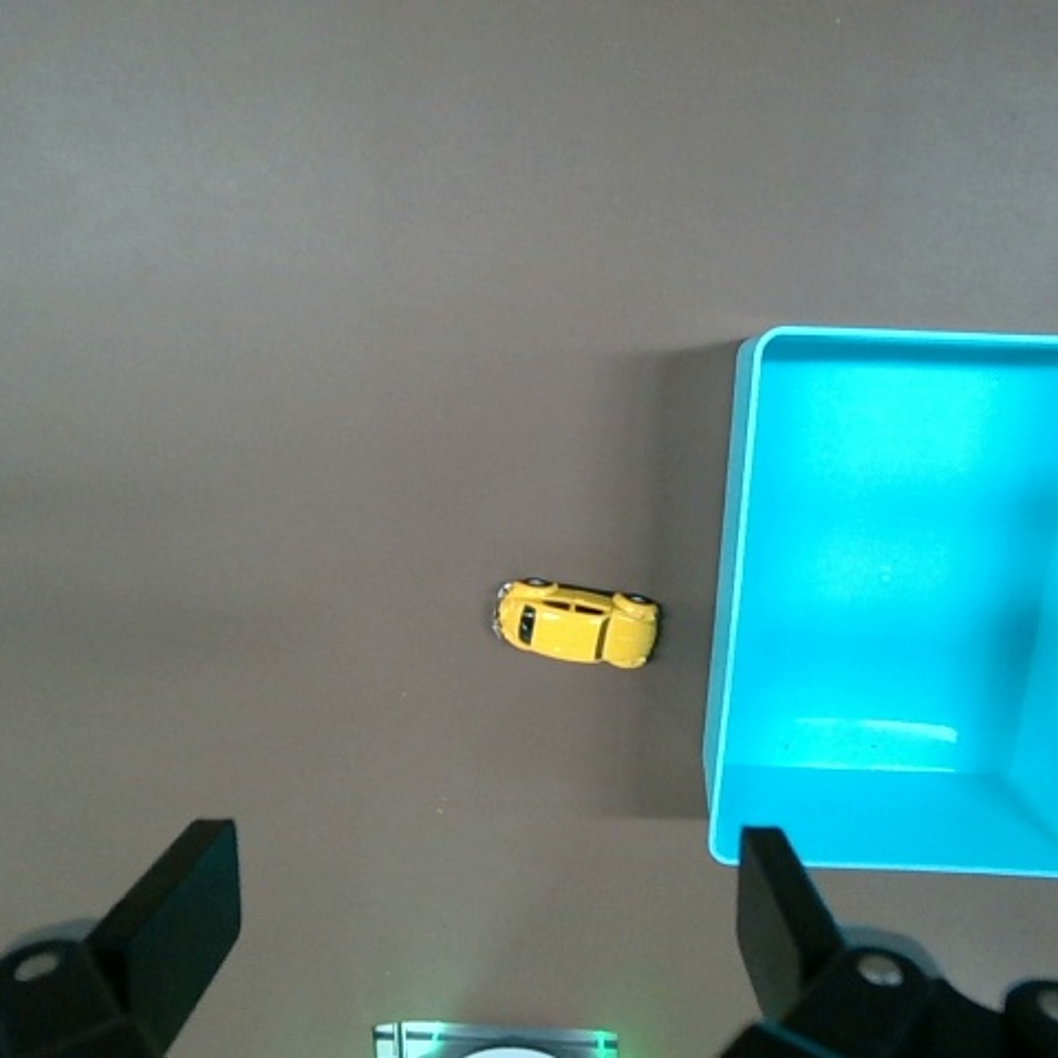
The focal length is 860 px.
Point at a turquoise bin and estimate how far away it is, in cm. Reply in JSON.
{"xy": [957, 508], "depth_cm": 55.6}
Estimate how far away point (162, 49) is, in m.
0.494
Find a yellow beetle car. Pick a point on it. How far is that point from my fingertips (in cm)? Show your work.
Where the fingertips would meet: at (497, 843), depth: about 16.4 cm
Yellow beetle car: at (565, 622), depth: about 54.9 cm
Forward = object depth - fingertip depth = 54.9 - 16.4 = 38.5 cm
Right of the fingertips: about 1.8 cm
Down from the fingertips: about -0.2 cm
Distance = sqrt(forward^2 + right^2 + down^2) = sqrt(38.5^2 + 1.8^2 + (-0.2)^2) = 38.5 cm
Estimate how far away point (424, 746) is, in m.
0.613
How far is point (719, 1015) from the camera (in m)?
0.671
